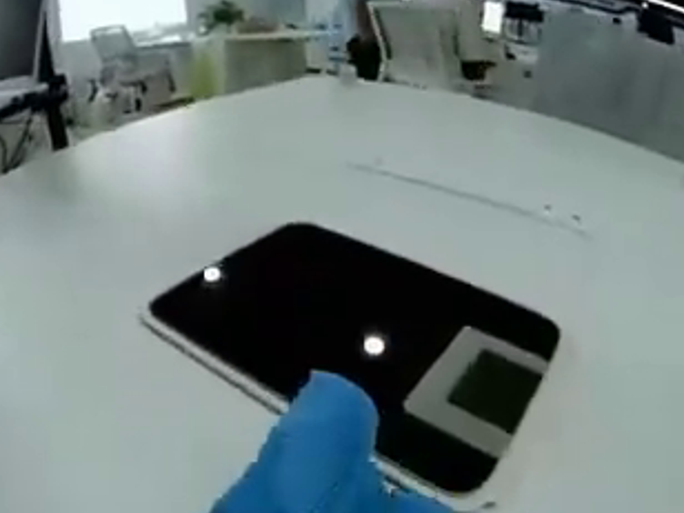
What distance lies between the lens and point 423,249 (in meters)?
0.371

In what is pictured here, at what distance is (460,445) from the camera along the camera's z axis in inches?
7.94

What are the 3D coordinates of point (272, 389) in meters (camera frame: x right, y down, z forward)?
(-0.035, 0.067, 0.229)

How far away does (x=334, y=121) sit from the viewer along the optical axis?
2.395 ft

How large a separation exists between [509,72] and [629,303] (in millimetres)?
2437

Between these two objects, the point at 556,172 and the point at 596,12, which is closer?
the point at 556,172

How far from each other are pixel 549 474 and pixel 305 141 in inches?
20.85

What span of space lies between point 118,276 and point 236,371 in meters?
0.149

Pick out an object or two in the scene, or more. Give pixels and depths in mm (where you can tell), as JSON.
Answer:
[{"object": "blue cleaning cloth", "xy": [309, 476], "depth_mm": 127}, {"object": "mirror", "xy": [358, 349]}]

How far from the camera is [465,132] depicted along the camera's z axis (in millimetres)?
716

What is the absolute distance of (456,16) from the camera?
71.91 inches

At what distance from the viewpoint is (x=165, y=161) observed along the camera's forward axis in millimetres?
562

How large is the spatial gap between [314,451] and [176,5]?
5.579m

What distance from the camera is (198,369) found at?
245 millimetres

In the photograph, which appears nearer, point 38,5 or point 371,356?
point 371,356

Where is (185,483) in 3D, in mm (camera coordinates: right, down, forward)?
(-68, 99, 180)

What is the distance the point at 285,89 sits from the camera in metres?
0.994

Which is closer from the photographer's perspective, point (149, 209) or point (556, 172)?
point (149, 209)
